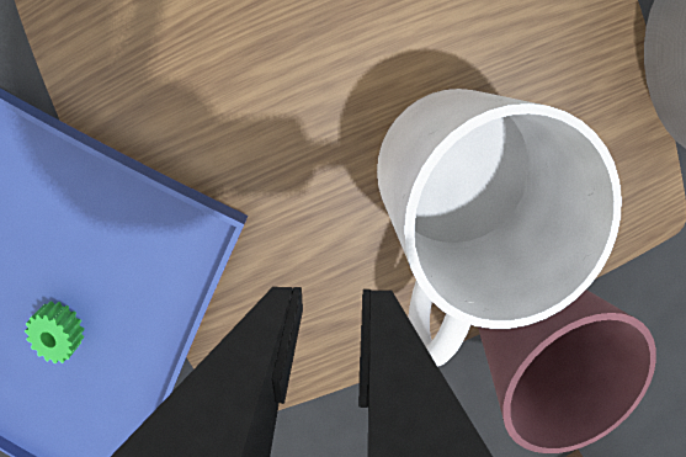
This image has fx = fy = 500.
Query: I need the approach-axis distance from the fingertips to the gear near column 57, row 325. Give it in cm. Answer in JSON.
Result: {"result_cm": 5.5}
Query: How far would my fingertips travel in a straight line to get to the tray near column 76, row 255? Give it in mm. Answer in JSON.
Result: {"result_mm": 166}
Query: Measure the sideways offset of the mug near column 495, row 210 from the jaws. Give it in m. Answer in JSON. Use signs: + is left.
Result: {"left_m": -0.071}
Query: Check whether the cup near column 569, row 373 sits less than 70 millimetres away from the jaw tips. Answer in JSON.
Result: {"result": false}
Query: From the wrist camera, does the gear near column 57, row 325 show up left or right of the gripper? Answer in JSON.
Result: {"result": "left"}
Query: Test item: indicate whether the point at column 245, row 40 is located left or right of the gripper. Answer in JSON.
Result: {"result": "left"}
